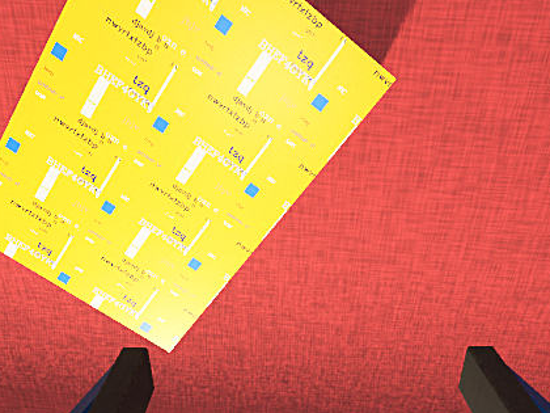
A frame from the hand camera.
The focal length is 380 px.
Operator: The book seen at 168,118 or the surface at 110,307, which one's closer? Reply in plain English.
Robot: The book seen at 168,118 is nearer the lens.
Operator: Tell which is farther away: the surface at 100,60 or the surface at 122,244. Reply in plain English.
Robot: the surface at 122,244
Operator: How far does the surface at 105,87 lie from the point of view of this shot (metres)? Reply in plain English.
Robot: It's 0.172 m away.
Operator: From the camera's point of view, which is nearer: the surface at 421,152 or the surface at 324,60? Reply in plain English.
Robot: Closer: the surface at 324,60
Operator: Could you work out the distance between the book seen at 168,118 and the surface at 96,207 (metres)? Reply in plain English.
Robot: It comes to 0.061 m.
Operator: Estimate how far from the lens the surface at 96,207 is. Use metres. Reply in plain English.
Robot: That's 0.194 m.
